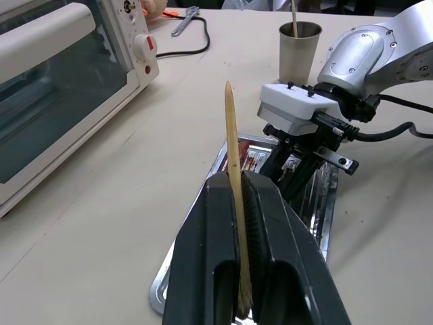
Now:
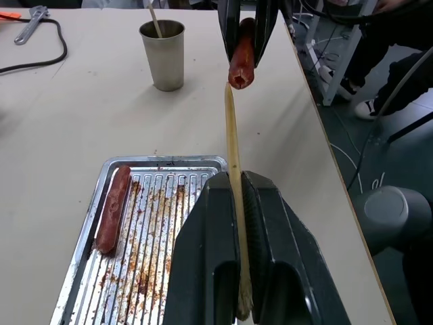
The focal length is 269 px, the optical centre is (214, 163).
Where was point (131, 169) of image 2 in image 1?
[249, 146]
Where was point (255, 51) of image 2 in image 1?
moved
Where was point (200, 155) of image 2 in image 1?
hidden
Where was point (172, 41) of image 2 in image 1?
[307, 41]
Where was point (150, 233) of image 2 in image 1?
hidden
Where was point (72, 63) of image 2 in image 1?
[212, 54]
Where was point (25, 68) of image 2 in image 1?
[176, 54]
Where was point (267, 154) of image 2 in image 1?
[382, 159]
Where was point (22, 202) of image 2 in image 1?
[163, 153]
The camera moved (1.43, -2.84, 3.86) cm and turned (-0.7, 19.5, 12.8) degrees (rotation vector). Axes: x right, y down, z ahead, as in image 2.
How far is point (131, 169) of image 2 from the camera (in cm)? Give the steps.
Same point in image 1: (249, 146)
Lens distortion: small
Without the rotation = (249, 146) rotated by (0.7, -19.5, -12.8) degrees = (152, 145)
Shift in y = 145 − 169 = -24 px
Pixels from centre = 145 − 163 = -18 px
Depth = (focal length × move down − pixels from centre × move ahead) / shift = (269 × (-2.84) − (-18) × 3.86) / (-24) = (-763.96 − (-69.48)) / (-24) = -694.48 / (-24) = 28.9 cm
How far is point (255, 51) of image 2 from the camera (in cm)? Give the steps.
Same point in image 1: it moved, so can't triangulate
Depth by eye ≈ 15.7 cm
